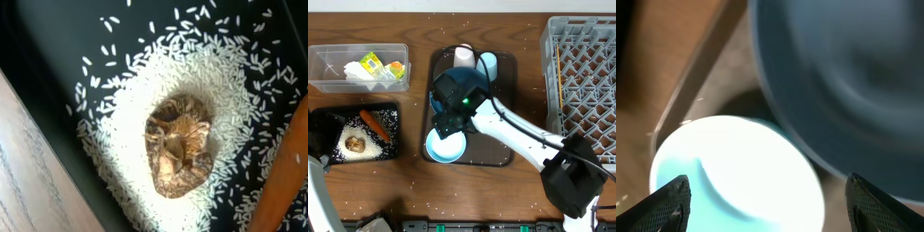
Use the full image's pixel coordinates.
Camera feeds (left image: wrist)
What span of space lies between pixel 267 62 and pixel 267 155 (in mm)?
66

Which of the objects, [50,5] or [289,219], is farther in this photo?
[289,219]

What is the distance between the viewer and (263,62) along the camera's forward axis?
0.25 m

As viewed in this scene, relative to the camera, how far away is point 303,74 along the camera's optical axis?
0.851ft

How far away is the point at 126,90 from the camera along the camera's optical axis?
0.24 metres

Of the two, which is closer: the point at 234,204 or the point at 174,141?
the point at 174,141

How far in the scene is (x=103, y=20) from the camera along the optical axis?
0.24 metres

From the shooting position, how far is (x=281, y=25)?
0.25m

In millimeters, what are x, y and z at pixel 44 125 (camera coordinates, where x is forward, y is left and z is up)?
(230, 62, -6)

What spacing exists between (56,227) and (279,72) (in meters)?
0.18

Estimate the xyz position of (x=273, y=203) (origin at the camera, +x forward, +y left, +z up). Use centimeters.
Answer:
(24.6, -8.4, -6.1)

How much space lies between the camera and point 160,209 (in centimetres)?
25.3

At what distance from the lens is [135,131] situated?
24.5 cm

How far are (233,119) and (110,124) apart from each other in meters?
0.08

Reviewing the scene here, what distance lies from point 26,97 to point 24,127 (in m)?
0.02

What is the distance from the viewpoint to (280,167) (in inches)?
9.56
